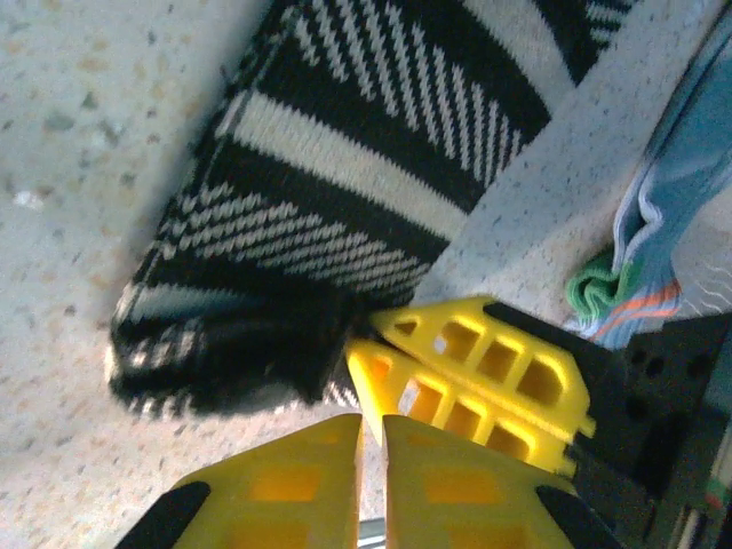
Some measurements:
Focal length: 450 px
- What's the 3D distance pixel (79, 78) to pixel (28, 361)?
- Pixel (79, 78) and pixel (28, 361) are 65 millimetres apart.
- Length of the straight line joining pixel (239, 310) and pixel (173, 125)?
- As the crow flies, pixel (239, 310) to pixel (173, 125) is 47 millimetres.
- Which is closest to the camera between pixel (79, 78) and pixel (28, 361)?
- Of pixel (28, 361) and pixel (79, 78), the one nearer the lens is pixel (79, 78).
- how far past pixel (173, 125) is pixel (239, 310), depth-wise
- Pixel (239, 310) is farther from the camera than pixel (173, 125) by 27 millimetres.
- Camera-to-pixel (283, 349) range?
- The range from the camera to pixel (283, 349) is 123 millimetres.
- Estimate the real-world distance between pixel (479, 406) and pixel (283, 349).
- From pixel (479, 406) to pixel (283, 349) it is 54 millimetres.
